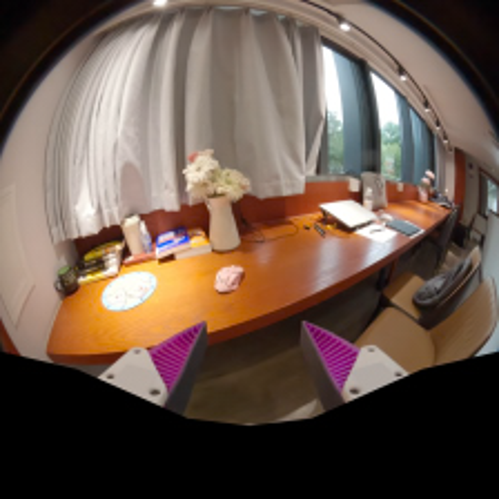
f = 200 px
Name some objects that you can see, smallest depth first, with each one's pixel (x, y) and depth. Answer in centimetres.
- pink cloth: [228, 279], 54.4 cm
- round white placemat: [134, 288], 55.8 cm
- white flower bouquet: [206, 179], 59.4 cm
- white bottle: [145, 235], 70.2 cm
- white vase: [223, 232], 74.7 cm
- blue book: [172, 241], 75.1 cm
- white paper sheet: [377, 232], 87.6 cm
- silver laptop: [353, 214], 96.8 cm

